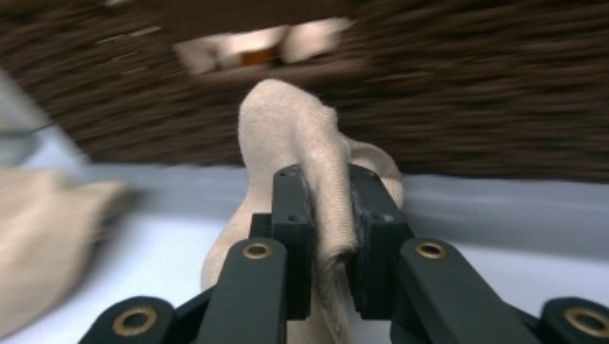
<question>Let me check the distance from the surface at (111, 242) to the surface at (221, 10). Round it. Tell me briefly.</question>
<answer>14 centimeters or so.</answer>
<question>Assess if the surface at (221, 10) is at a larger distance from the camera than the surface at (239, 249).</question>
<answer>yes</answer>
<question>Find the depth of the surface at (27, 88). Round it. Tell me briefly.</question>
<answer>Around 22 centimeters.</answer>
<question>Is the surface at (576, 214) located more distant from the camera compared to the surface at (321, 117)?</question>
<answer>yes</answer>
